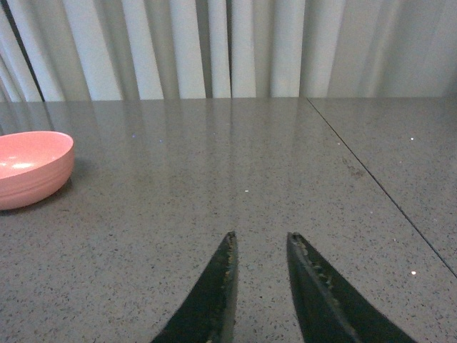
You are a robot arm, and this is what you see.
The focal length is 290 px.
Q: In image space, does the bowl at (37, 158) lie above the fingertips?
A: Yes.
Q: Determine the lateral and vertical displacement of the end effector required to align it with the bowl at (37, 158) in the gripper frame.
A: Left 10.7 in; down 4.1 in.
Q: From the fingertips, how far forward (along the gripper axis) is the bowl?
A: 10.6 in.
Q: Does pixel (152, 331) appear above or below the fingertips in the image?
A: Below.
